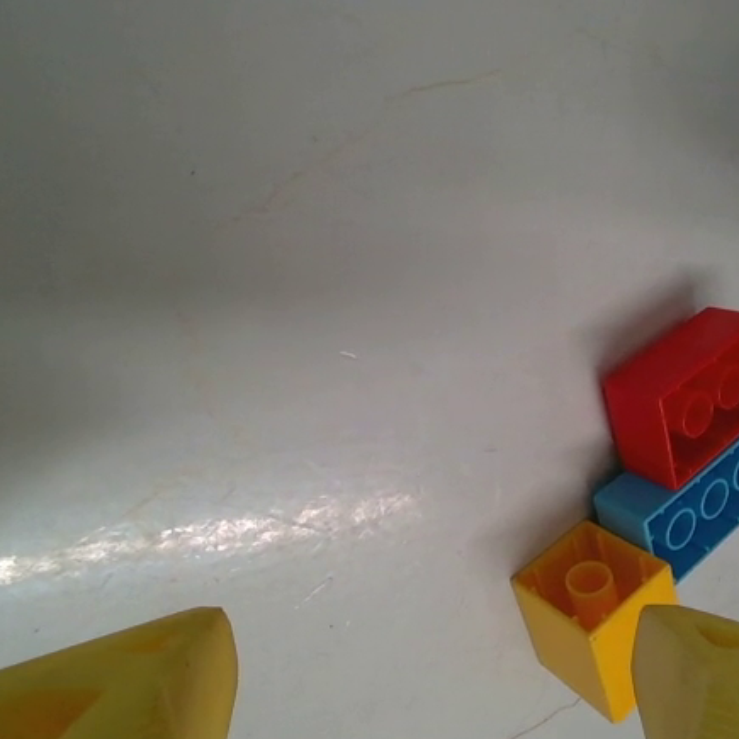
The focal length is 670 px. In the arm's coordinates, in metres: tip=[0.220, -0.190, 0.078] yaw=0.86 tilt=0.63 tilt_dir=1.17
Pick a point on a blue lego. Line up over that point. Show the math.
Blue lego: pixel (680, 525)
Going straight down, the gripper lands at: (267, 494)
Offset right in the picture ≈ 0.115 m
Offset up in the picture ≈ -0.033 m
Picture right, in the arm's axes = (cos(yaw), sin(yaw)) = (cos(0.86), sin(0.86)) = (0.652, 0.758)
Picture up, in the arm's axes = (-sin(yaw), cos(yaw)) = (-0.758, 0.652)
Move = offset right × picture right + offset up × picture up = 0.115 × (0.652, 0.758) + (-0.033) × (-0.758, 0.652) = (0.100, 0.066) m
Goal = tip + move = (0.220, -0.190) + (0.100, 0.066) = (0.320, -0.124) m
Length of the move = √(0.100² + 0.066²) = 0.120 m
Lined up already (within 0.02 m)? 0.120 ≥ 0.02, so no
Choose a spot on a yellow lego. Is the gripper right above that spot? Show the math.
Yellow lego: pixel (585, 590)
Going straight down, the gripper lands at: (267, 494)
Offset right in the picture ≈ 0.081 m
Offset up in the picture ≈ -0.044 m
Picture right, in the arm's axes = (cos(yaw), sin(yaw)) = (cos(0.86), sin(0.86)) = (0.652, 0.758)
Picture up, in the arm's axes = (-sin(yaw), cos(yaw)) = (-0.758, 0.652)
Move = offset right × picture right + offset up × picture up = 0.081 × (0.652, 0.758) + (-0.044) × (-0.758, 0.652) = (0.086, 0.033) m
Goal = tip + move = (0.220, -0.190) + (0.086, 0.033) = (0.306, -0.157) m
Length of the move = √(0.086² + 0.033²) = 0.092 m
Lined up (within 0.02 m)? 0.092 ≥ 0.02, so no
